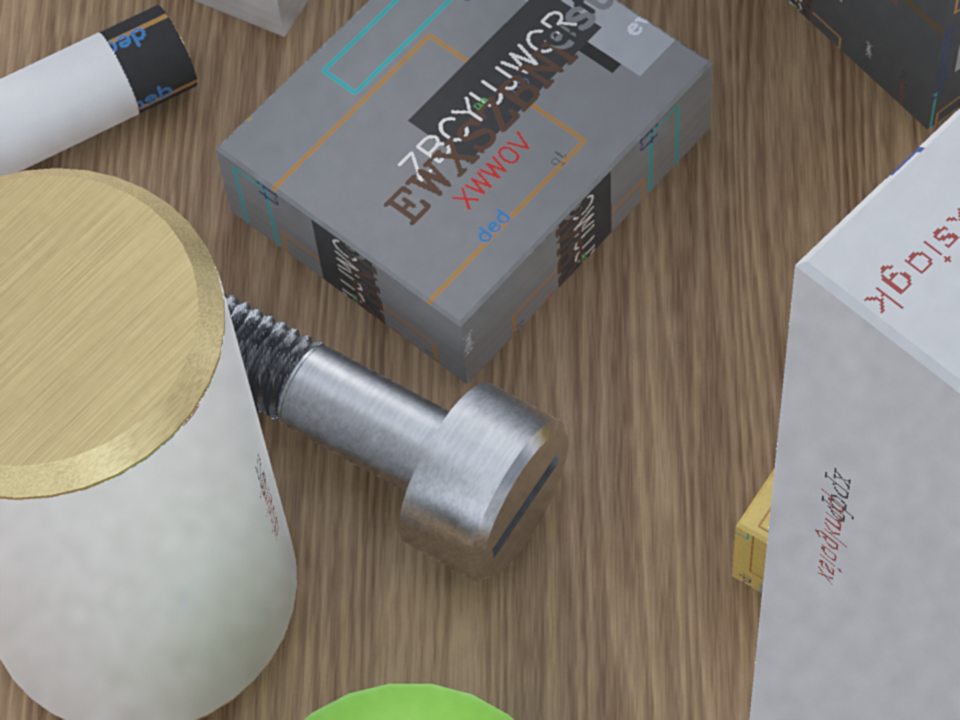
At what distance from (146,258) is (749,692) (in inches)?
6.58

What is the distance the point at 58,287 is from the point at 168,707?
0.370 feet

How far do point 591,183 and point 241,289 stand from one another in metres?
0.085

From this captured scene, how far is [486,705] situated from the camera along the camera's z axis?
0.513 meters

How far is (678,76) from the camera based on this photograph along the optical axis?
1.965ft

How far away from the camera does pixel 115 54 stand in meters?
0.618

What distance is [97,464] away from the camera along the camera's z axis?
0.457 m

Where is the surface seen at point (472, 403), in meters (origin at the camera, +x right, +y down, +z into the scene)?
(-0.002, 0.009, 0.553)

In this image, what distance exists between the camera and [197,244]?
1.565ft

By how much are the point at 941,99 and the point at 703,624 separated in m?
0.137

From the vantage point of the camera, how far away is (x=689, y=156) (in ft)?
2.039

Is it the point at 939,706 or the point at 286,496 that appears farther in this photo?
the point at 286,496

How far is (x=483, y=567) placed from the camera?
0.554m

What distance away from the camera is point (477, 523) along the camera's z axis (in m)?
0.544

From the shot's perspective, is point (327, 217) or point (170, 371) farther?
point (327, 217)

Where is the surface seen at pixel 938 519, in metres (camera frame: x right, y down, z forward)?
(0.048, 0.017, 0.284)

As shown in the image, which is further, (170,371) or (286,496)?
(286,496)

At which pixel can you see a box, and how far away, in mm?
(465, 157), 592 mm
